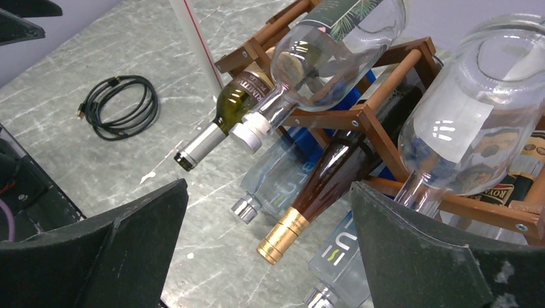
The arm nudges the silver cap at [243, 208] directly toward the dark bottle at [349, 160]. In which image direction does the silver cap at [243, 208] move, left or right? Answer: Right.
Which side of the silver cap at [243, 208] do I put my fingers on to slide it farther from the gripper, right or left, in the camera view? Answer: Right.
